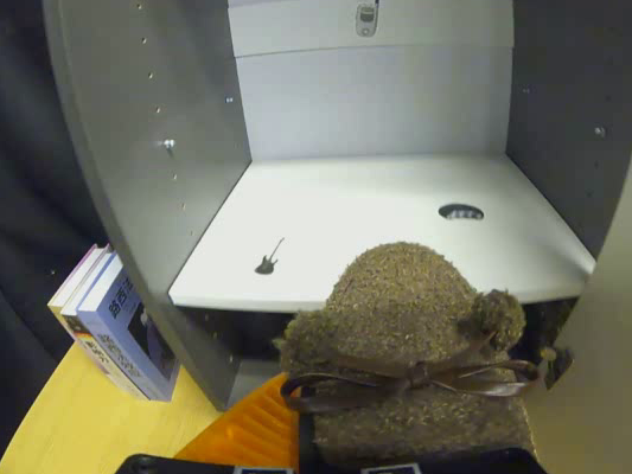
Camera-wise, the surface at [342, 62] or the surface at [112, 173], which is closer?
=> The surface at [112, 173].
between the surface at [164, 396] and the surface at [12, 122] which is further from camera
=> The surface at [12, 122].
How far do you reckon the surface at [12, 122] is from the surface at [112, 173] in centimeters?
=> About 65.8 cm.
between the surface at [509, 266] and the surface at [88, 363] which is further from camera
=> The surface at [88, 363].
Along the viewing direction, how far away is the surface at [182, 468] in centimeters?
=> About 7.1 cm.
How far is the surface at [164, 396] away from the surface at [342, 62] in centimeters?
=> About 57.8 cm.
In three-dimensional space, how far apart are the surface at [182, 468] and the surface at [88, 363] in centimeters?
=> About 65.5 cm.
